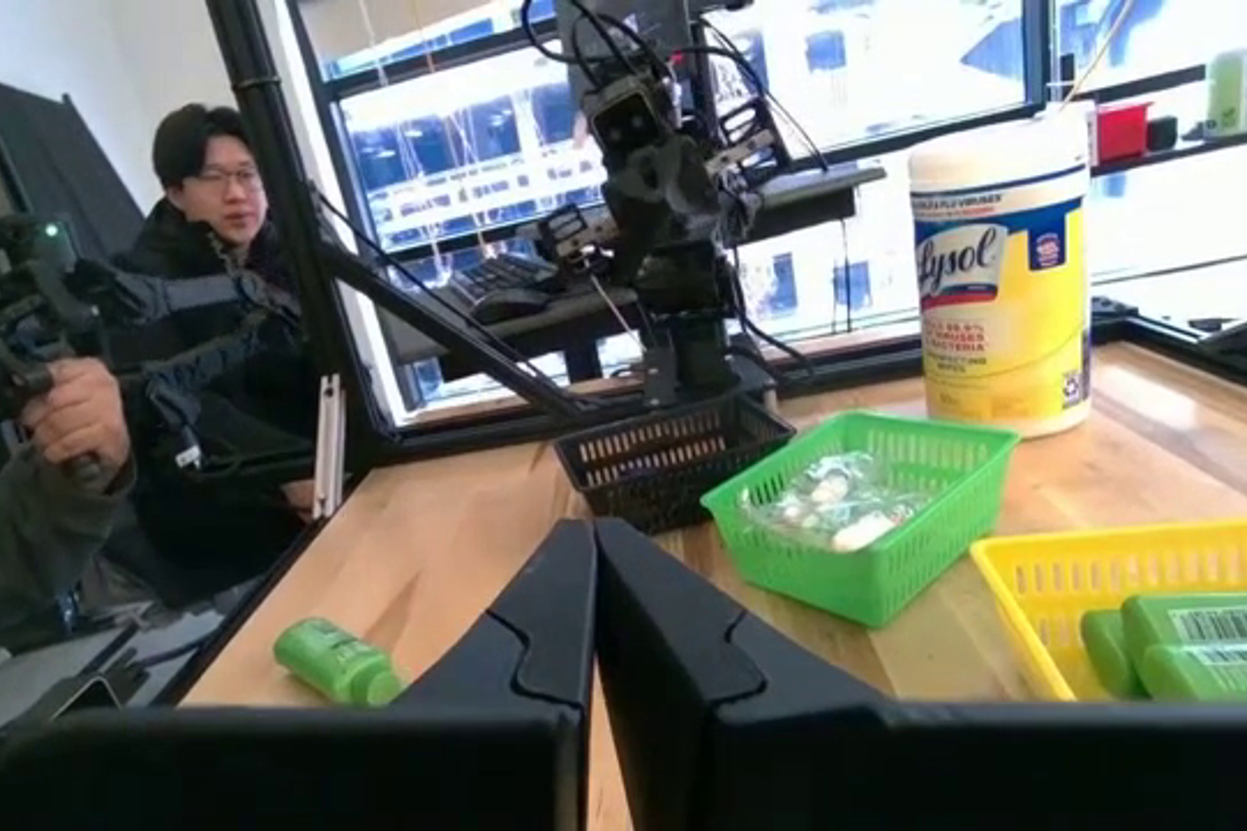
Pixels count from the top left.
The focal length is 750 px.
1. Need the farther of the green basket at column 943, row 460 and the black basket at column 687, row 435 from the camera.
I think the black basket.
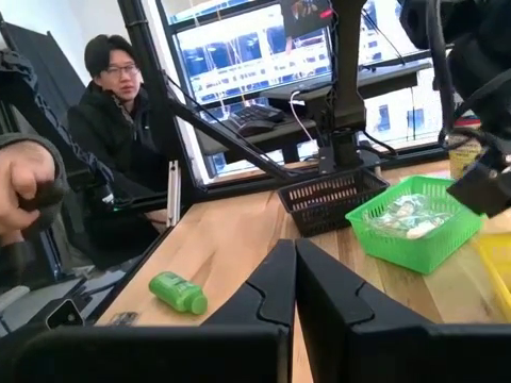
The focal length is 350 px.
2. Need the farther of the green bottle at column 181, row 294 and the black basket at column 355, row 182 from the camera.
I think the black basket.
